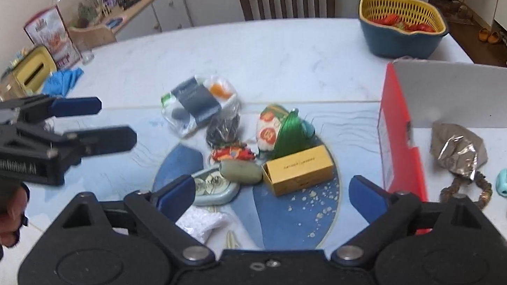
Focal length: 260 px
<question>What's your best estimate of how long the yellow box located at (307,168) is (metres)?</question>
<answer>About 0.077 m, I think.</answer>
<question>0.02 m wide hole, the yellow box located at (307,168) pass or not</question>
<answer>no</answer>
<question>The foil packet located at (457,147) — depth (metres)?</question>
<answer>It's roughly 0.247 m from the lens.</answer>
